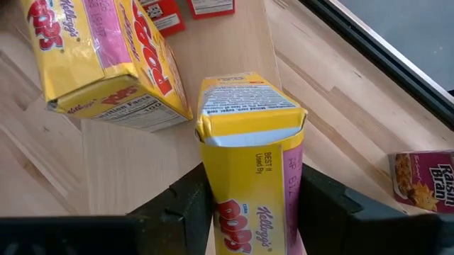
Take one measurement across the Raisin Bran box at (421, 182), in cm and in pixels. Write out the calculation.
Real size ≈ 7.3 cm
Endpoints: (421, 151), (421, 207)
Size in the image = 207 - 151 = 56 px
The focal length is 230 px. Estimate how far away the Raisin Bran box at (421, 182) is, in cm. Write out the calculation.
Depth = focal length × real size / size in the image = 230 × 7.3 / 56 = 30.0 cm
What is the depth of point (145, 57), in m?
0.13
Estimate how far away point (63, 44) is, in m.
0.10
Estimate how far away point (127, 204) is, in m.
0.21
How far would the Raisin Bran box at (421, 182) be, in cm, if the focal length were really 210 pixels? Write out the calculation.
Depth = focal length × real size / size in the image = 210 × 7.3 / 56 = 27.4 cm
